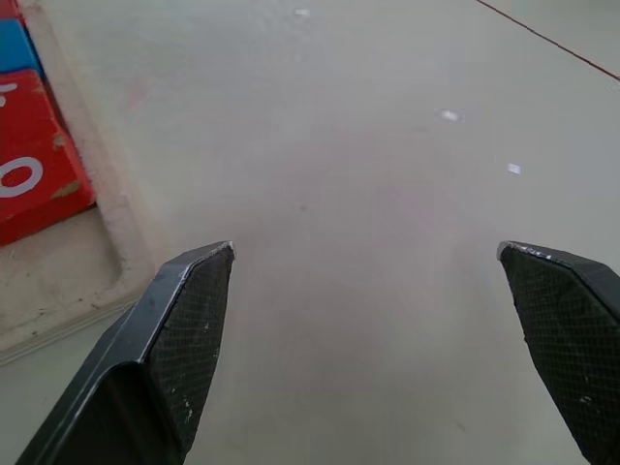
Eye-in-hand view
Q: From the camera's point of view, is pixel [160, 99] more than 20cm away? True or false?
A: false
